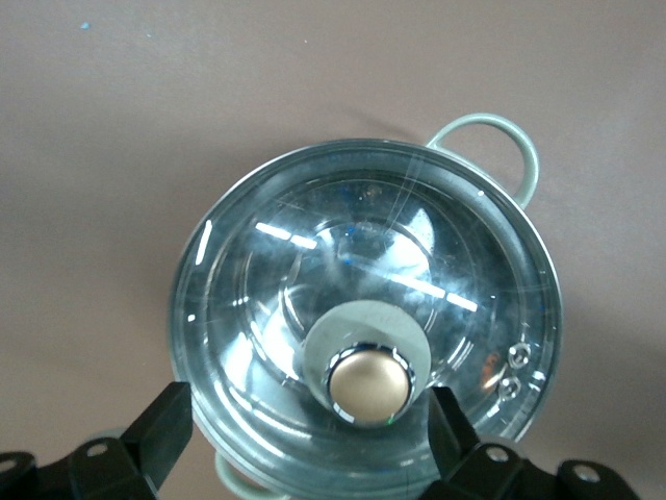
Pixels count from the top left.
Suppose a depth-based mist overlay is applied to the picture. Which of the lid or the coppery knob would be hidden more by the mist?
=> The lid
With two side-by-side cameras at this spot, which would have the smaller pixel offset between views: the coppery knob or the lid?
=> The lid
